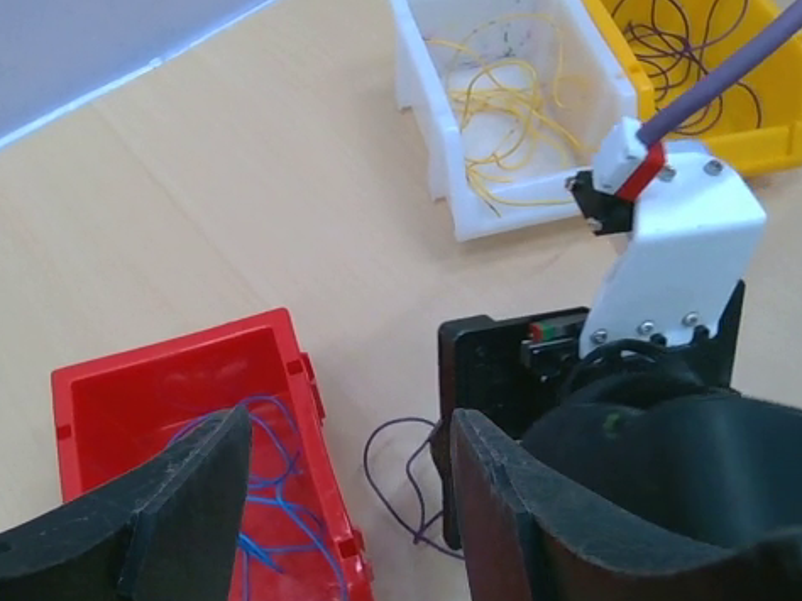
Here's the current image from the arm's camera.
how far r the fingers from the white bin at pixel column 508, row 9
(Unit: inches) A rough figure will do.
17 in.
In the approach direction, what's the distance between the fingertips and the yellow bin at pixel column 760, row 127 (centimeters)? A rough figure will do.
31 cm.
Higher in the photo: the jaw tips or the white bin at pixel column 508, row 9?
The white bin at pixel column 508, row 9.
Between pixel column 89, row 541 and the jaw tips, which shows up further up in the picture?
The jaw tips.
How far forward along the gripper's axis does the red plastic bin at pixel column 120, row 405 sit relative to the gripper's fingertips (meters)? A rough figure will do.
0.11 m.
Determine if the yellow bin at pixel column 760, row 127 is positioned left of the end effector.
No.
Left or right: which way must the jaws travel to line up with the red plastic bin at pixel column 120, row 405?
Left.
